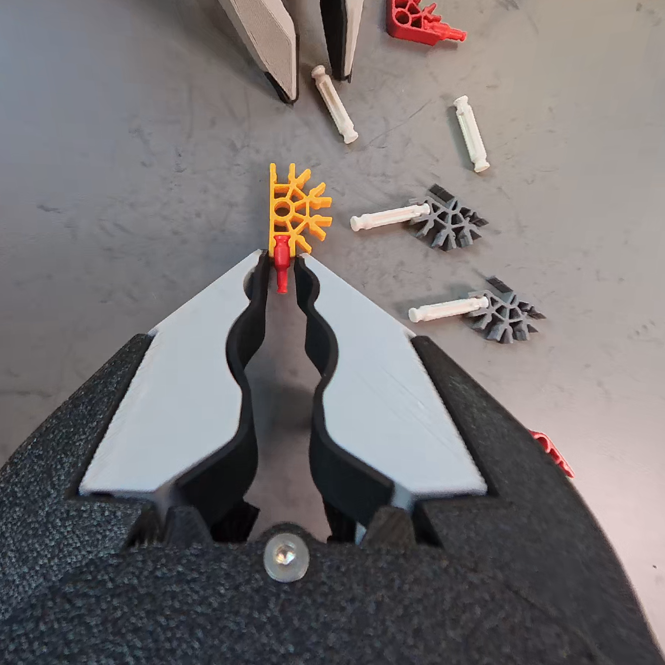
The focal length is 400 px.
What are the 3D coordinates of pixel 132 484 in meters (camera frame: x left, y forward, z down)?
(0.033, 0.063, 0.024)

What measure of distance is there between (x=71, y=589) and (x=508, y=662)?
0.050 m

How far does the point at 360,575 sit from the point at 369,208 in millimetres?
139

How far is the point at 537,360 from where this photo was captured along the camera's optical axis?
0.185 meters

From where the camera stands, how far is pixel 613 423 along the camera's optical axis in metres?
0.194

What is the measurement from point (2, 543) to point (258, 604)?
0.038 m

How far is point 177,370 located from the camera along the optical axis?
0.084m

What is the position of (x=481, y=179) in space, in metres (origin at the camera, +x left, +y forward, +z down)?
(-0.064, 0.182, -0.069)

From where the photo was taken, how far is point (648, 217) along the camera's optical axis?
0.681 feet

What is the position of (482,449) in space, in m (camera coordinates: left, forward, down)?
(-0.025, 0.076, 0.020)

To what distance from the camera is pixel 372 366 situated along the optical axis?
0.296 feet

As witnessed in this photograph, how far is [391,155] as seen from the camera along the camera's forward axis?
170 mm

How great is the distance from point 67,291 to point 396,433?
122mm

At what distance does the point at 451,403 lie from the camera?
0.084 m

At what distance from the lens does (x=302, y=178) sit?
0.149 m

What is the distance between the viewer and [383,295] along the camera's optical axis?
0.544ft
